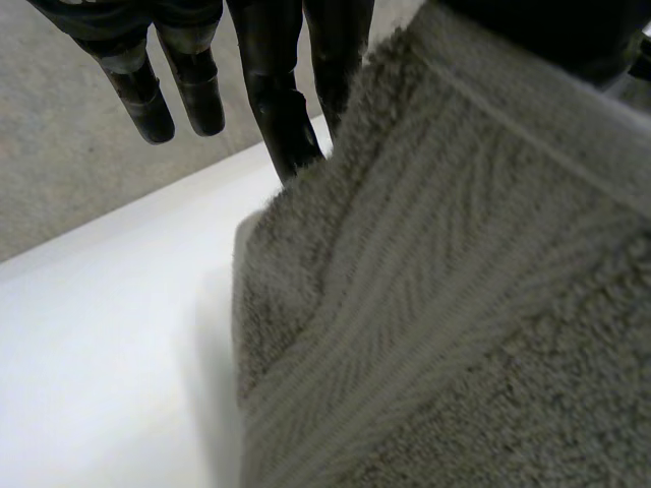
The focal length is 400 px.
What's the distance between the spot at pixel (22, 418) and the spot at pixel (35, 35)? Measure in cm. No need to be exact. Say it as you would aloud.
fifty-three centimetres
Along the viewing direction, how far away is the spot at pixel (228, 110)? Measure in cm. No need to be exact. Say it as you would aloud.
seventy centimetres
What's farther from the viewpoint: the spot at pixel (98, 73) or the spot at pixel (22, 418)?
the spot at pixel (98, 73)
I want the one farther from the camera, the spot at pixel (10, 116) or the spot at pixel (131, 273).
the spot at pixel (10, 116)
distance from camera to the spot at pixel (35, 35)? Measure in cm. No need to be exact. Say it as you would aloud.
fifty-five centimetres
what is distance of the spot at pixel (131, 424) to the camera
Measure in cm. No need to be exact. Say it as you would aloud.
twenty-five centimetres
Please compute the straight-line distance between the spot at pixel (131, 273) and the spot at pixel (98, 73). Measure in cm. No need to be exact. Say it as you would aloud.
thirty-seven centimetres
